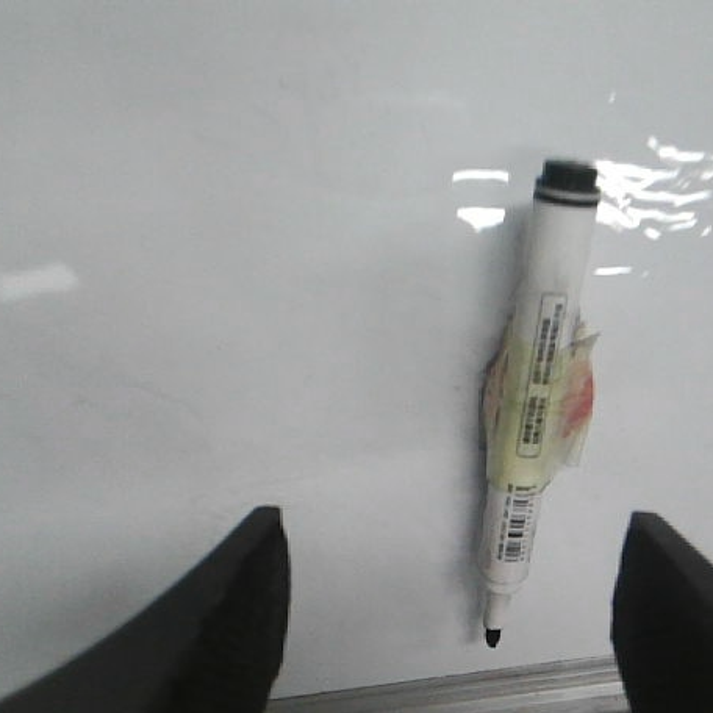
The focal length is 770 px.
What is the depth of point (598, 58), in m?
0.19
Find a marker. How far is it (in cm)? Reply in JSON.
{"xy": [538, 382], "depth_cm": 19.1}
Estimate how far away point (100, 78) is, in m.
0.19
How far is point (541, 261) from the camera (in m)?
0.18
